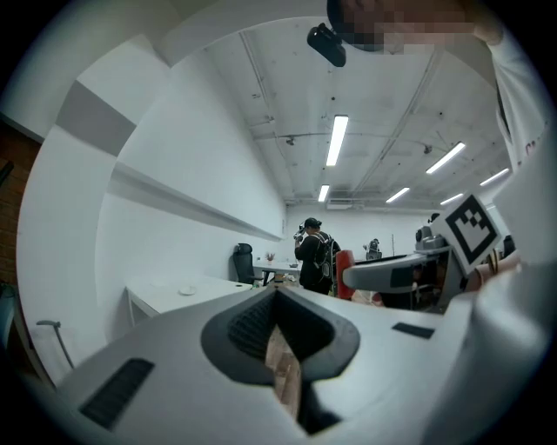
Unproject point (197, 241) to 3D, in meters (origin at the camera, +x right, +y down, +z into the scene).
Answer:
(-0.800, 0.178, 1.184)

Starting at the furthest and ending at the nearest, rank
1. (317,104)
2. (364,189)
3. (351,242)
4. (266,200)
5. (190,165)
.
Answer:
(351,242) > (364,189) > (266,200) > (317,104) > (190,165)

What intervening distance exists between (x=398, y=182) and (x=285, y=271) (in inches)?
177.32

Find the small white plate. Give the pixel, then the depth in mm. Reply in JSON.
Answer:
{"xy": [186, 289], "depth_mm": 733}

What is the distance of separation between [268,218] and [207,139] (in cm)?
209.4

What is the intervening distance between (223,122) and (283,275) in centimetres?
357.0

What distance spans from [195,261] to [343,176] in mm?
3950

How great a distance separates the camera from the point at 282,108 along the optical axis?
1.620 m

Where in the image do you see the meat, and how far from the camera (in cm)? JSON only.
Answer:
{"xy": [345, 259], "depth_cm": 18.0}

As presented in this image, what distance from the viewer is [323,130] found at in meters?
1.981

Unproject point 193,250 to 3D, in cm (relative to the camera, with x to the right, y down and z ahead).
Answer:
(-81.5, 26.4, 112.2)

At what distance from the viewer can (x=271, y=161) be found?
278.5 centimetres

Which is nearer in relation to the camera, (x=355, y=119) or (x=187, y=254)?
(x=187, y=254)

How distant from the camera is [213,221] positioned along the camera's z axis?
141.0cm

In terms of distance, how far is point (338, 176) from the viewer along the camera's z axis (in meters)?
3.471

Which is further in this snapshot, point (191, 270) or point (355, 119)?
point (355, 119)

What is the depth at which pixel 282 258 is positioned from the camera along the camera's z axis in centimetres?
490.7

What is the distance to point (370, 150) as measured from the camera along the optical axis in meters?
2.383

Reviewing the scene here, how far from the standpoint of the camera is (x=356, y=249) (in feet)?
14.855
